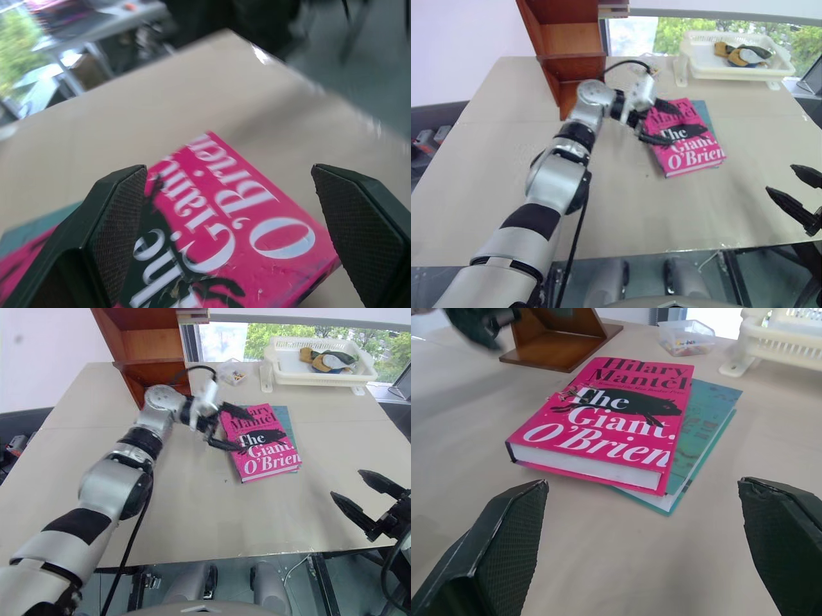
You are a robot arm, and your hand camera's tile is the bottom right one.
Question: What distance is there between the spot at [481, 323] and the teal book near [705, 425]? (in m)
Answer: 0.260 meters.

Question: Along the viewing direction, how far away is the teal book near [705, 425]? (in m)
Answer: 0.322 meters.

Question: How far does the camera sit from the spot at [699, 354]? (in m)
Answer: 0.546 meters.

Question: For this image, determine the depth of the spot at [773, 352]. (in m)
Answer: 0.405 meters.

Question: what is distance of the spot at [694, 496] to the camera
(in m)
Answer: 0.283 meters.

